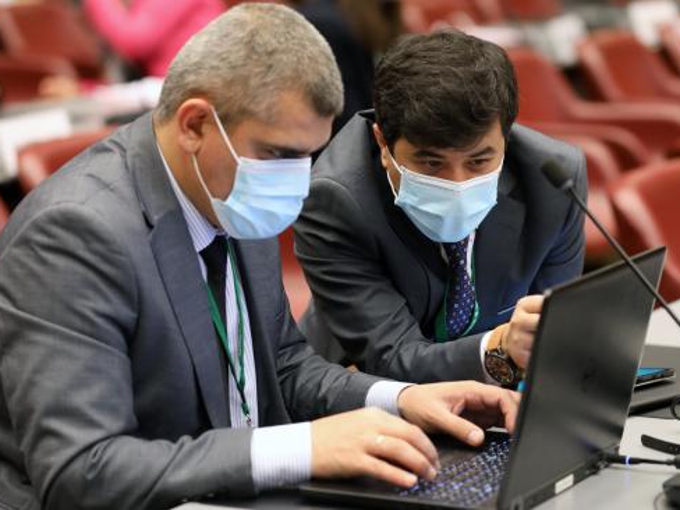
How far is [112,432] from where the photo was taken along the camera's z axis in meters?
3.76

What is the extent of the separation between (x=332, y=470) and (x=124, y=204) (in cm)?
52

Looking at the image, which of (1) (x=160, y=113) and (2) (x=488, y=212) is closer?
(1) (x=160, y=113)

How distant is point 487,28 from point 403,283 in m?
11.3

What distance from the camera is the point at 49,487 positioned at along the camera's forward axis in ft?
12.3

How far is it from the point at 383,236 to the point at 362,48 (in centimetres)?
406

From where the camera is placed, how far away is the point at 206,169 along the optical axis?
412 centimetres

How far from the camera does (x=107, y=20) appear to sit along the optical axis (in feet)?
39.7

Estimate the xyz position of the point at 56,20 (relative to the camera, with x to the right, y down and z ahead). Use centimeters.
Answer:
(-156, -129, 1619)

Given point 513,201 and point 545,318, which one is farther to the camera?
point 513,201

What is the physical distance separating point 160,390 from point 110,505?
38 cm

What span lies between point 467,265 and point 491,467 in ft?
4.92

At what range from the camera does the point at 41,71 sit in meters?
14.3

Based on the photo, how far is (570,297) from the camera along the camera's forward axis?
340cm

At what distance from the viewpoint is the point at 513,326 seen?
4.40 metres

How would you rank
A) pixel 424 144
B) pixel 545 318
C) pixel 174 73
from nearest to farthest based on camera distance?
pixel 545 318 < pixel 174 73 < pixel 424 144

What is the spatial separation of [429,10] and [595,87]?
9.92ft

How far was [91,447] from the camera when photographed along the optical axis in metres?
3.72

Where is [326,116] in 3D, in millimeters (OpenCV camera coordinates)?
(-19, -194, 4114)

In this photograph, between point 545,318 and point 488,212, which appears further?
point 488,212

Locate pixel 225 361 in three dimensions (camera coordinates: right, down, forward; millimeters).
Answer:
(-170, 158, 4354)

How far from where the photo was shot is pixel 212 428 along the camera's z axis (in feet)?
13.8

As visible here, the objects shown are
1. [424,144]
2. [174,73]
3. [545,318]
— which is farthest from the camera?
[424,144]
